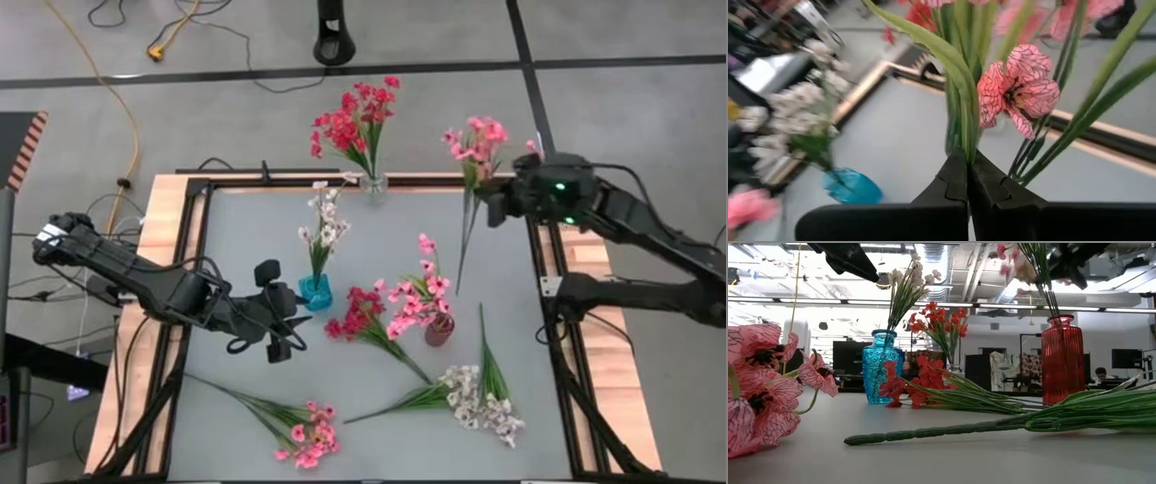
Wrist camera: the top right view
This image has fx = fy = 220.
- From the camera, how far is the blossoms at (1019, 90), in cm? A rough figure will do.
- Approximately 9 cm
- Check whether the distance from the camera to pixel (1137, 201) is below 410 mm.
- Yes
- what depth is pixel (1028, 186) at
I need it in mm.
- Approximately 371 mm
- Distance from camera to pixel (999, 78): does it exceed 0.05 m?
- Yes
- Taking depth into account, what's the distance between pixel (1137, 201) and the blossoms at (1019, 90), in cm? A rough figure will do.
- Approximately 33 cm
